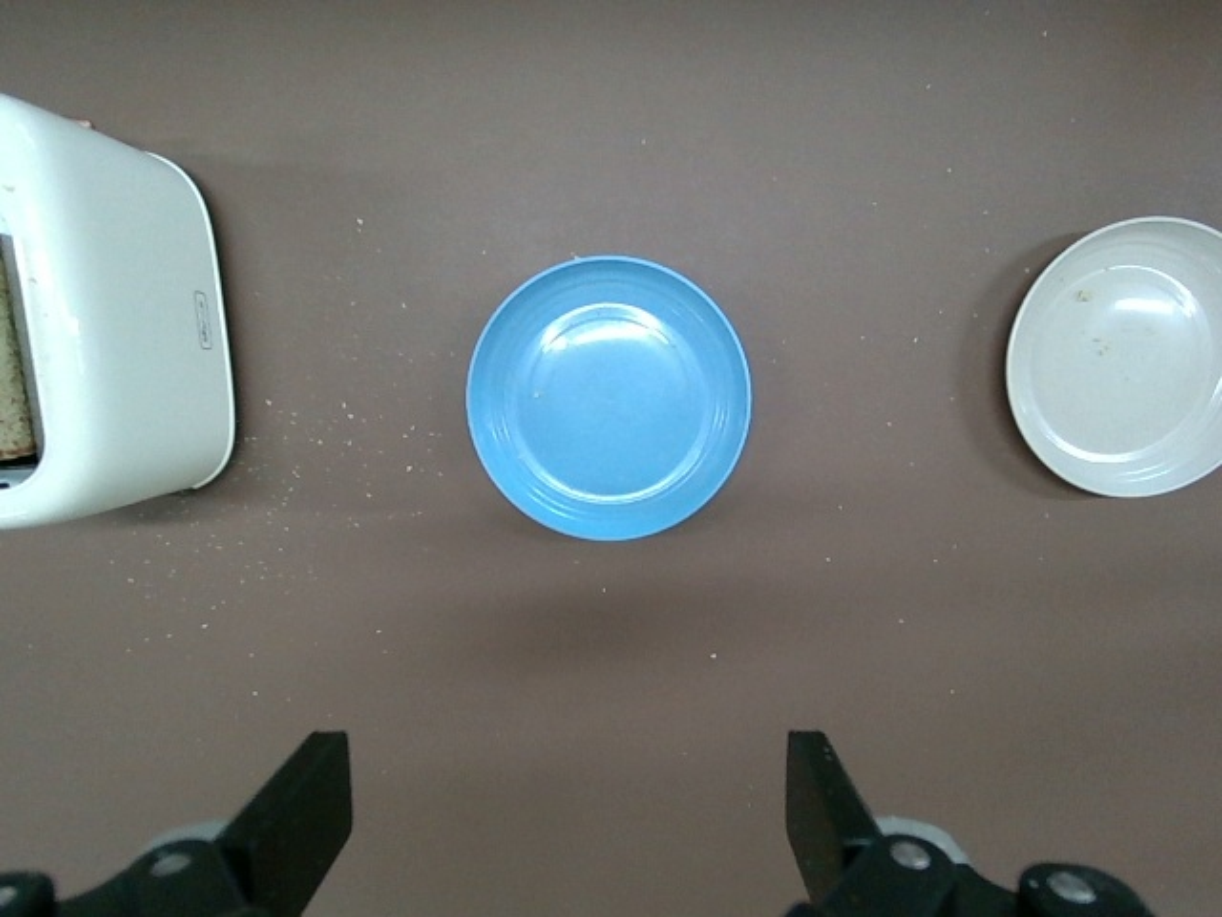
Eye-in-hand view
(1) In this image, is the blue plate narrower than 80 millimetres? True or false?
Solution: false
